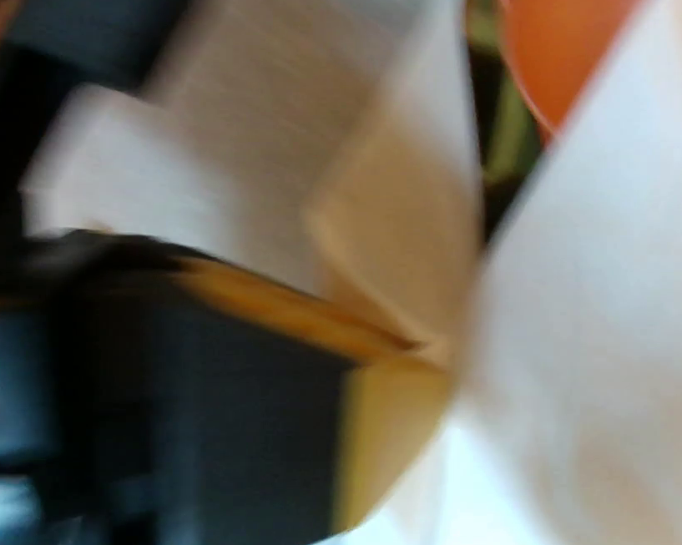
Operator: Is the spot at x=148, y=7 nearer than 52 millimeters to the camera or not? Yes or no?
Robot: No
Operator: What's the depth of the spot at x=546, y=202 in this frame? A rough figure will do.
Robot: Close to 113 millimeters.
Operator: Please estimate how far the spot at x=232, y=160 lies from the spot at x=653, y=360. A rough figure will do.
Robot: I get 144 millimeters.
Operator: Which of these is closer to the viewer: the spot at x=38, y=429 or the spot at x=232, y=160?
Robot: The closer one is the spot at x=38, y=429.
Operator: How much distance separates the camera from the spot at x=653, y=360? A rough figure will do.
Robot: Roughly 97 millimeters from the viewpoint.
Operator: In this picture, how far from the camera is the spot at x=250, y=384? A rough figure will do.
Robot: About 90 millimeters.
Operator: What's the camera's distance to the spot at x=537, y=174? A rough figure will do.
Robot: 114 millimeters, roughly.
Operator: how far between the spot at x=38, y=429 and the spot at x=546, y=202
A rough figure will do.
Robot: They're about 104 millimeters apart.
